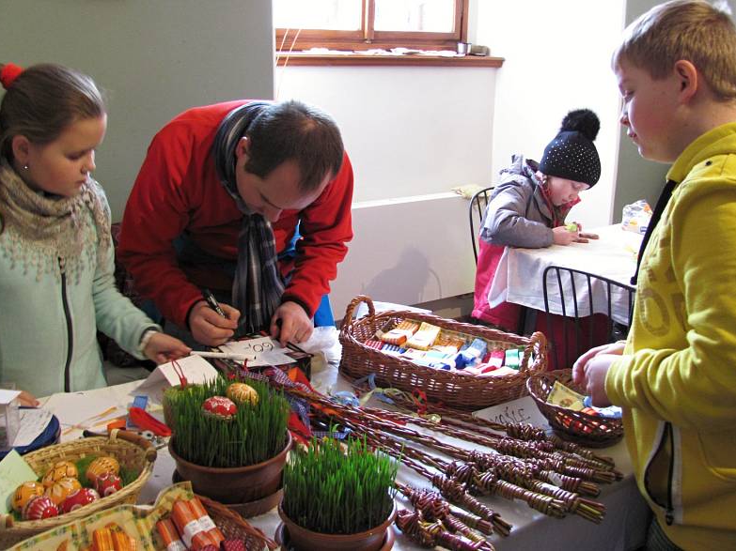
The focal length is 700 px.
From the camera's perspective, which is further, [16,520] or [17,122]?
[17,122]

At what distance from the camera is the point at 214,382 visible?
1.22 metres

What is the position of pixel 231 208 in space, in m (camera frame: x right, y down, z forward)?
(-0.35, -0.17, 1.81)

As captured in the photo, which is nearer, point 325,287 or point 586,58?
point 325,287

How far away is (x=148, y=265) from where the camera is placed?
1801mm

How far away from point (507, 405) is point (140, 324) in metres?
0.87

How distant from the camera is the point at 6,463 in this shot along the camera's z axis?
104cm

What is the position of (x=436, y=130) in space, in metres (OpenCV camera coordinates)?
(0.41, -0.86, 4.16)

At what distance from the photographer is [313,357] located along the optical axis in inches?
65.3

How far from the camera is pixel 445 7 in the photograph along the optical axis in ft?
14.2

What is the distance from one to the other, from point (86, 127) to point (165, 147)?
11.1 inches

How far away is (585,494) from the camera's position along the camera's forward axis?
117 centimetres

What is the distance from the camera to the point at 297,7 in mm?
3724

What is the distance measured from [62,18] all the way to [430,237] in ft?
7.52

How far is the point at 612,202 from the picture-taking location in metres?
3.99

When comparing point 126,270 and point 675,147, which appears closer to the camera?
point 675,147

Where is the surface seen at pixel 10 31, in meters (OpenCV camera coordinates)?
(-1.12, -0.77, 2.19)

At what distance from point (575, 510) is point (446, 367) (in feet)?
1.69

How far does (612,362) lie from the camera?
1.14 m

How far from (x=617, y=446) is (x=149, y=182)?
4.08 ft

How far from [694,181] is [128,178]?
2019 millimetres

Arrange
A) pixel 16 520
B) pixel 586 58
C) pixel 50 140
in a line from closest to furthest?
pixel 16 520
pixel 50 140
pixel 586 58

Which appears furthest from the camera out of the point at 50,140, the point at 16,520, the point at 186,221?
the point at 186,221
